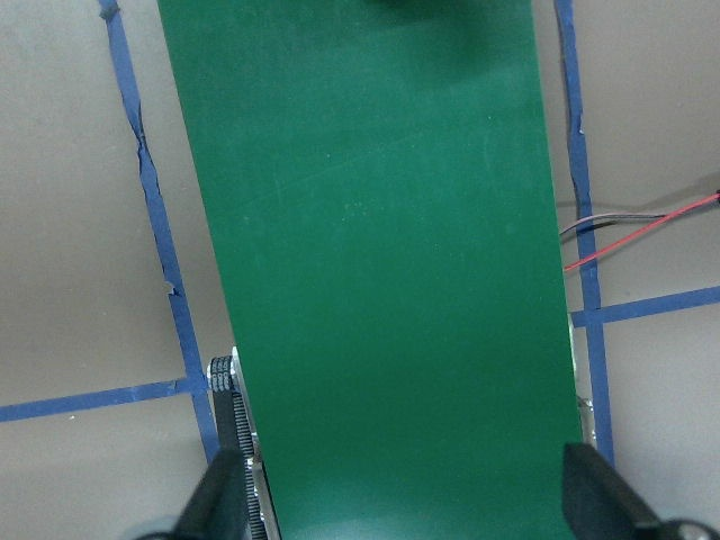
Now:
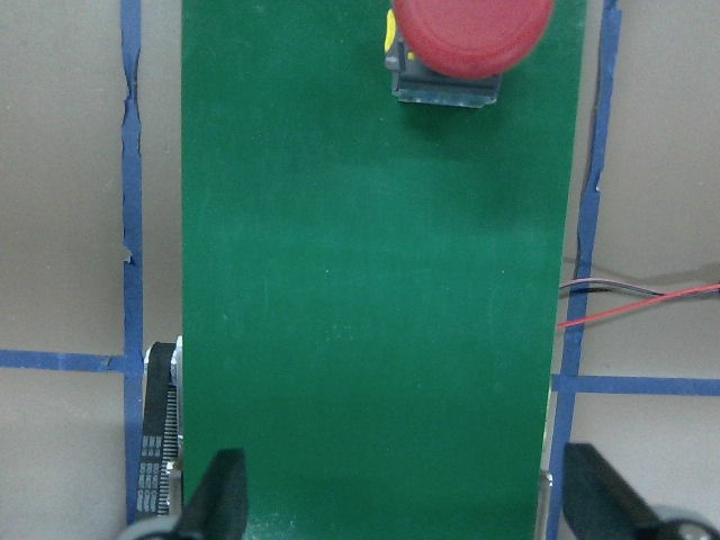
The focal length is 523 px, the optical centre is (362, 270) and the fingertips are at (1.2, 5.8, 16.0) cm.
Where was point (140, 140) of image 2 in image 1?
[158, 183]
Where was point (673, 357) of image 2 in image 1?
[687, 271]
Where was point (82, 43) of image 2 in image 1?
[89, 109]
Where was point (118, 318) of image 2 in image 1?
[175, 345]
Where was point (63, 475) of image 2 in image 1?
[158, 492]
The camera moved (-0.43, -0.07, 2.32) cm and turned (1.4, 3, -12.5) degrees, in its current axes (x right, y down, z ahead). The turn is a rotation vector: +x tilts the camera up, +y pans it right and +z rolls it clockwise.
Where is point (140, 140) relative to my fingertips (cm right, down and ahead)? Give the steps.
Same point in image 1: (158, 183)
Lens distortion: small
Corrected for the turn = (158, 183) rotated by (-1.4, -3, 12.5) degrees = (150, 149)
Parallax in x = 150 - 140 = 10 px
Pixels from centre = 150 - 362 = -212 px
Depth = (focal length × move right - pixels from centre × move ahead) / parallax = (523 × (-0.43) - (-212) × 2.32) / 10 = (-224.89 - (-491.84)) / 10 = 266.95 / 10 = 26.7 cm
Right of the camera = (x - centre x) × depth / focal length = (140 - 362) × 26.7 / 523 = -11.3 cm
Down from the camera = (y - centre y) × depth / focal length = (140 - 270) × 26.7 / 523 = -6.6 cm
Offset = (right, down, depth) - fingertips = (-11.3, -6.6, 26.7) - (1.2, 5.8, 16.0) = (-12.5, -12.4, 10.7) cm
If I closed now, would that point be between the fingertips? no
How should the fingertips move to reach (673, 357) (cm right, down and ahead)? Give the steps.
Same point in image 1: (687, 271)
Lens distortion: small
Corrected for the turn = (687, 271) rotated by (-1.4, -3, 12.5) degrees = (642, 349)
Parallax in x = 642 - 673 = -31 px
Pixels from centre = 642 - 362 = 280 px
Depth = (focal length × move right - pixels from centre × move ahead) / parallax = (523 × (-0.43) - 280 × 2.32) / (-31) = (-224.89 - 649.6) / (-31) = -874.49 / (-31) = 28.2 cm
Right of the camera = (x - centre x) × depth / focal length = (673 - 362) × 28.2 / 523 = 16.8 cm
Down from the camera = (y - centre y) × depth / focal length = (357 - 270) × 28.2 / 523 = 4.7 cm
Offset = (right, down, depth) - fingertips = (16.8, 4.7, 28.2) - (1.2, 5.8, 16.0) = (15.6, -1.1, 12.2) cm
If I closed now, would that point be between the fingertips? no
